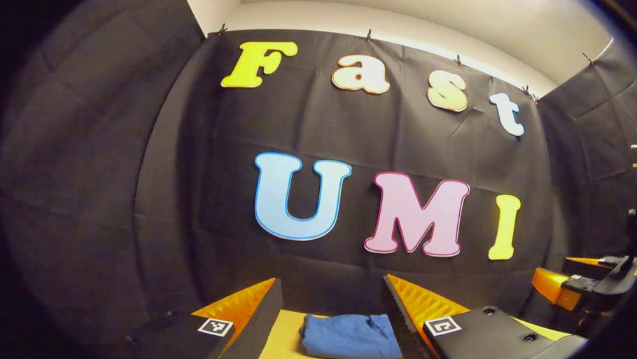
Of the two, pixel (176, 161) and pixel (295, 26), the one nearest the camera is pixel (176, 161).
The picture puts pixel (163, 221) at a depth of 68.0 centimetres.
The camera is separated from pixel (294, 228) by 70.9 centimetres.
The estimated depth of pixel (348, 246) from the camera is 69.7 centimetres.
From where the picture was taken, pixel (488, 151) is about 68.9 centimetres away.
The distance from the camera to pixel (288, 87) is 76.7 centimetres.
